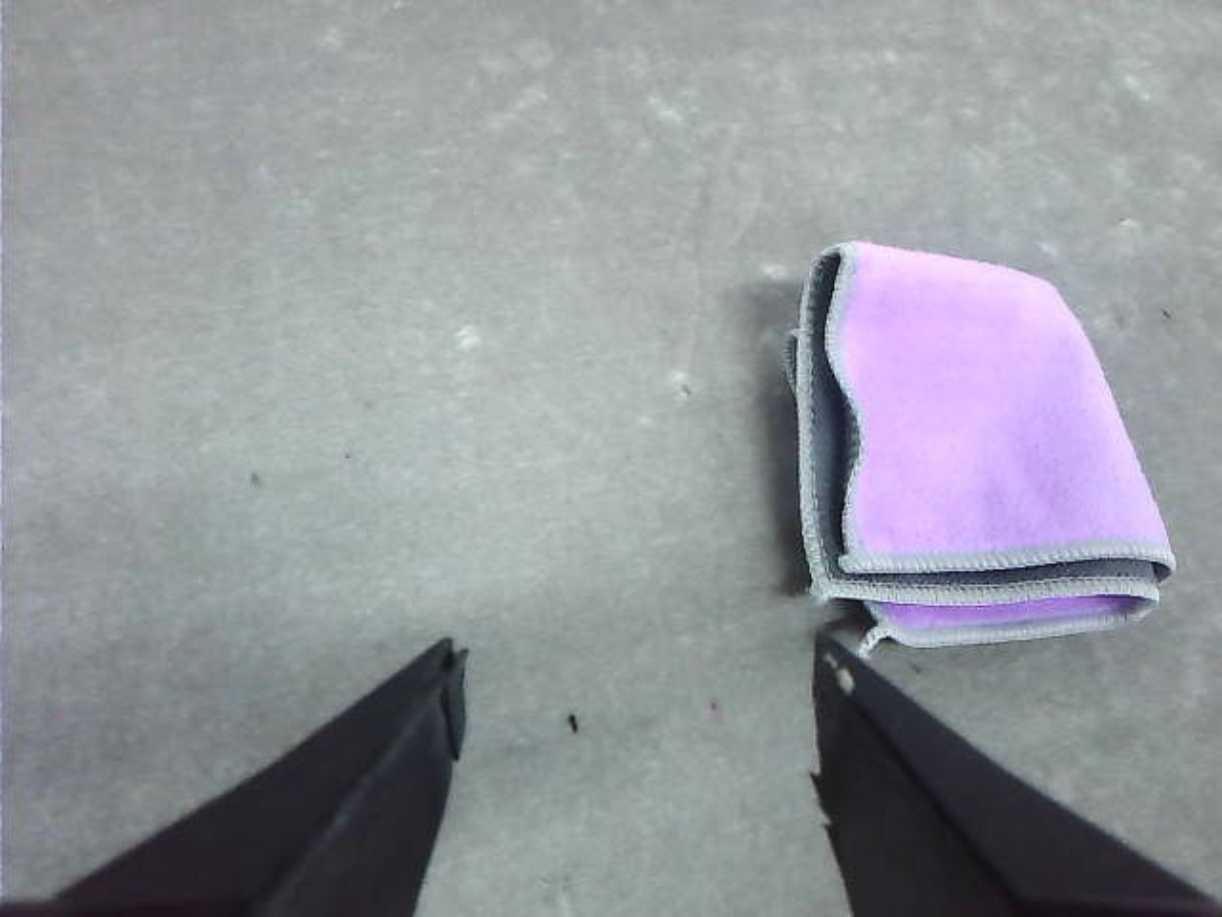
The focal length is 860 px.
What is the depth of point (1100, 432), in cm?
29.6
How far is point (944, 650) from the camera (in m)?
0.289
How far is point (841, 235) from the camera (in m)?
0.363
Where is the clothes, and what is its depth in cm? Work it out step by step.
Location: (978, 440)
Edge pixels: (966, 259), (995, 642)
Size in pixels = √((995 - 966)² + (642 - 259)²) = 384 px
Real size ≈ 13.2 cm
Depth = focal length · real size / size in pixels = 860 · 13.2 / 384 = 29.6 cm
